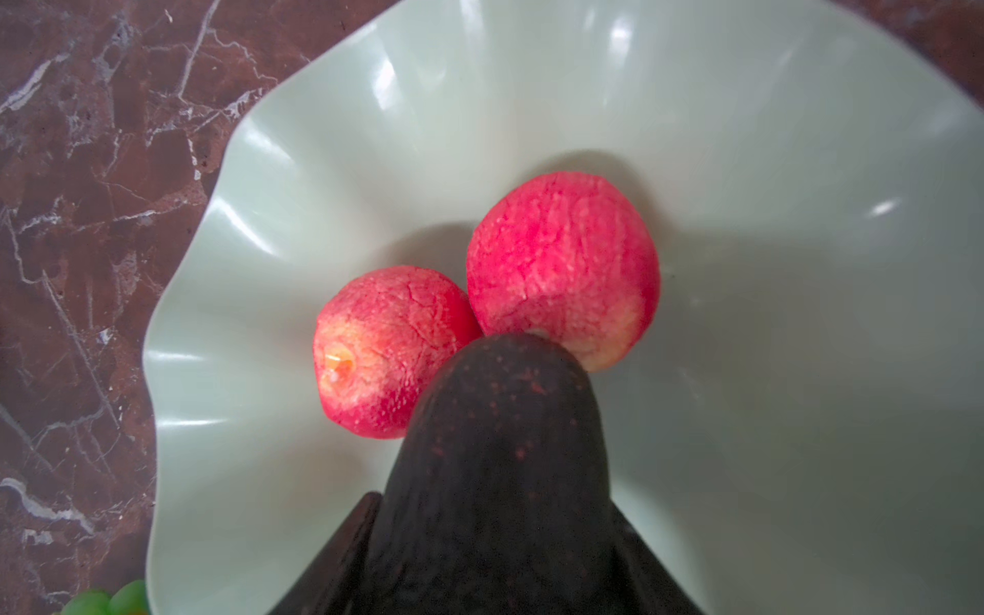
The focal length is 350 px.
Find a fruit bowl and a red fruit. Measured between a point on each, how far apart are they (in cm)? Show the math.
Fruit bowl: pixel (791, 148), depth ≈ 7.6 cm
Red fruit: pixel (561, 250), depth ≈ 8.6 cm
Offset in the image plane ≈ 5.1 cm
Depth offset = 8.6 − 7.6 = 1.0 cm
Distance = √(offset in the image plane² + depth offset²) = √(5.1² + 1.0²) = 5.2 cm
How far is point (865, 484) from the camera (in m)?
0.077
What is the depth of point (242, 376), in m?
0.128
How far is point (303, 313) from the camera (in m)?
0.136
